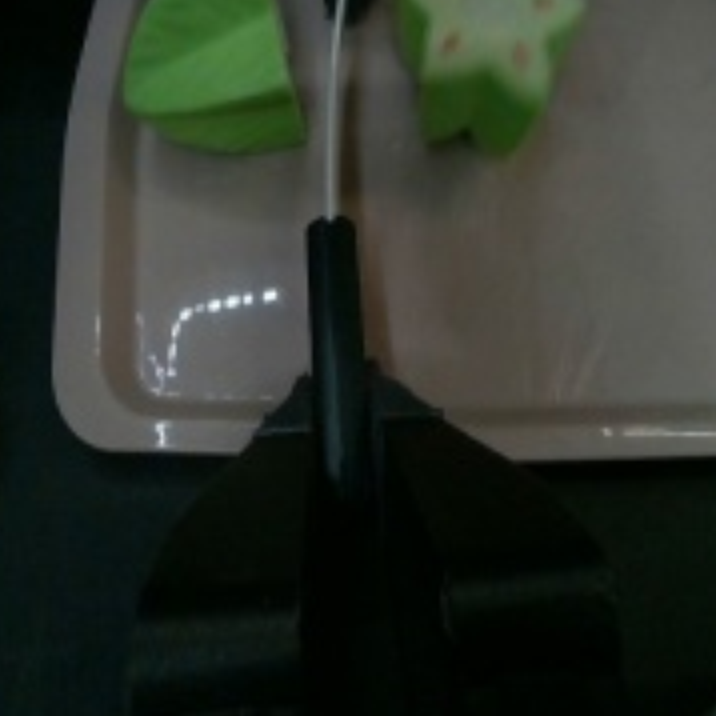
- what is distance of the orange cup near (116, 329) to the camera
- I can't see the orange cup here.
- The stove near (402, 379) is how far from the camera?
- I can't find the stove in this picture.
